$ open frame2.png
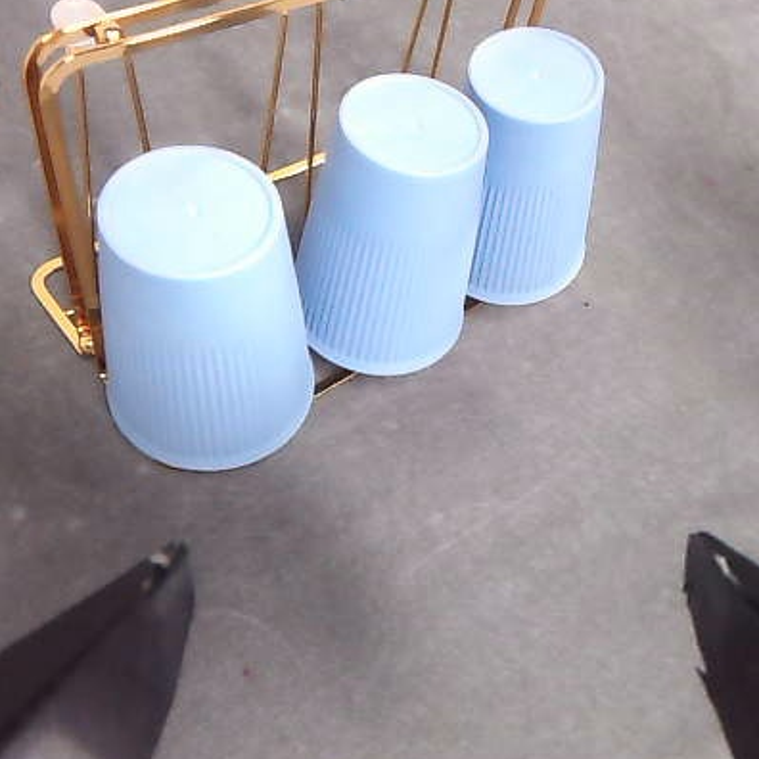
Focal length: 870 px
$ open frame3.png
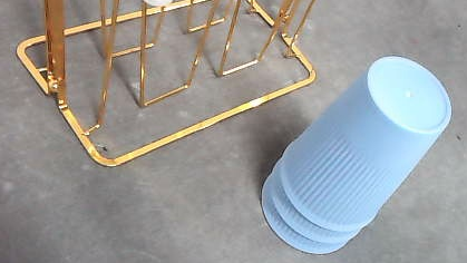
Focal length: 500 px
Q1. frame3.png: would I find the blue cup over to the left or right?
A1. Right.

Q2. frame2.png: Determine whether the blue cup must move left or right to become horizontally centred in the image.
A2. Right.

